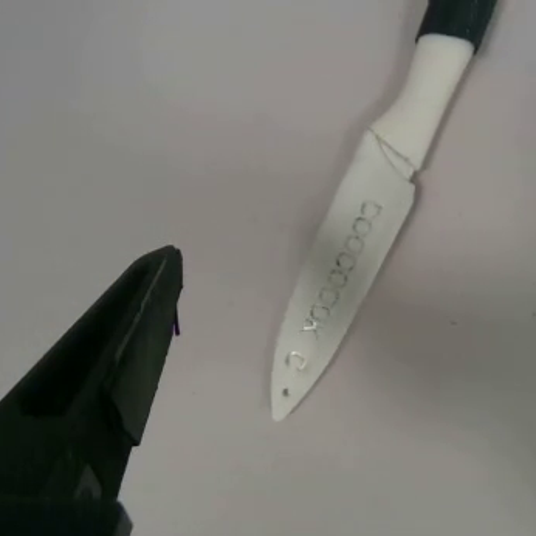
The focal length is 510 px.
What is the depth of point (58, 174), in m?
0.200
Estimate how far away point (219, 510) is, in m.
0.197
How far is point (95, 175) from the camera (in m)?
0.199
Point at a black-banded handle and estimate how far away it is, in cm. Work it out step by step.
Position in the image: (431, 90)
Endpoints: (409, 65), (456, 87)
Span in pixels = sqrt((456 - 409)^2 + (87 - 65)^2) = 52 px
Physical span ≈ 1.9 cm
Depth = focal length * physical span / span in pixels = 510 * 1.9 / 52 = 18.6 cm
